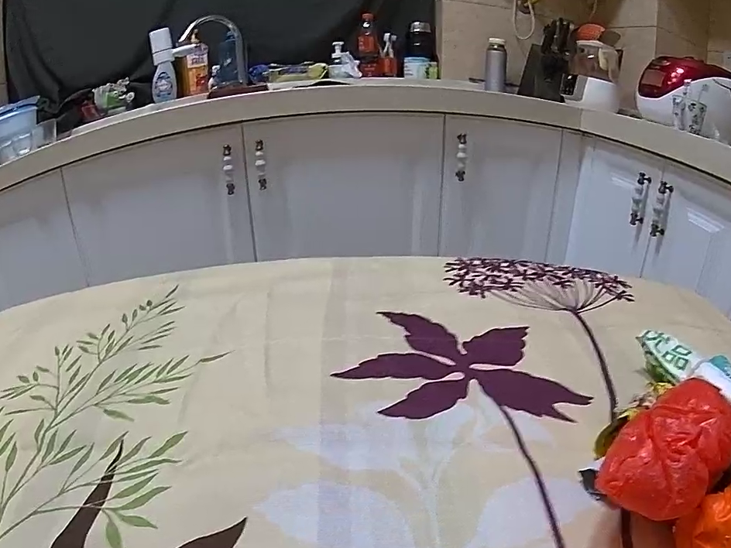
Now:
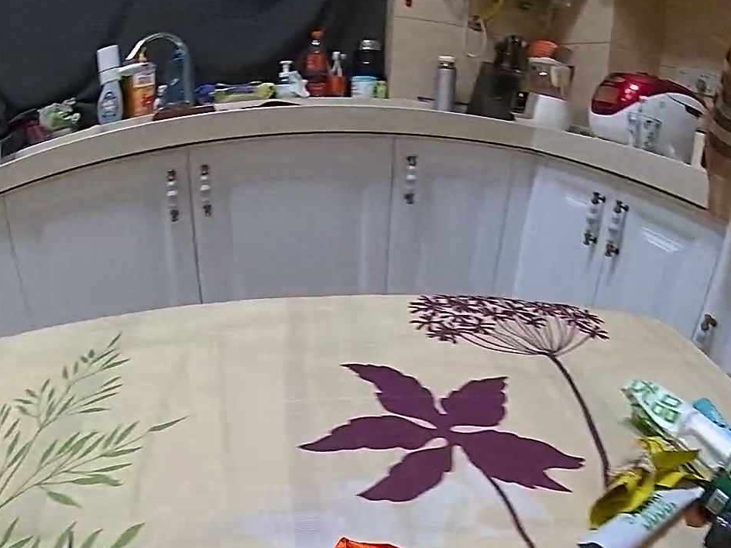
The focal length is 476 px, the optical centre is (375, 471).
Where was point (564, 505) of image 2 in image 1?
[568, 432]
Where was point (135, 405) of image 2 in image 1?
[188, 343]
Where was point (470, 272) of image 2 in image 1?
[522, 247]
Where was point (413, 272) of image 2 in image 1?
[466, 246]
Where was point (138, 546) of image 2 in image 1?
[180, 449]
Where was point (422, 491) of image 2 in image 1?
[436, 412]
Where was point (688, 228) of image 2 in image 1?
[730, 209]
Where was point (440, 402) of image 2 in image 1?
[462, 344]
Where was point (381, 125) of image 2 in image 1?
[432, 104]
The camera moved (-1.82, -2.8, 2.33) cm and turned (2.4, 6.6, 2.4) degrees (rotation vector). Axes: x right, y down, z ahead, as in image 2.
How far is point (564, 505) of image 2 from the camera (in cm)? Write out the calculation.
Match in image 1: (568, 432)
Lens distortion: too large to triangulate
Depth ≈ 20.4 cm
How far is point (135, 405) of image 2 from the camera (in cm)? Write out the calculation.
Match in image 1: (188, 343)
Lens distortion: too large to triangulate
Depth ≈ 24.7 cm
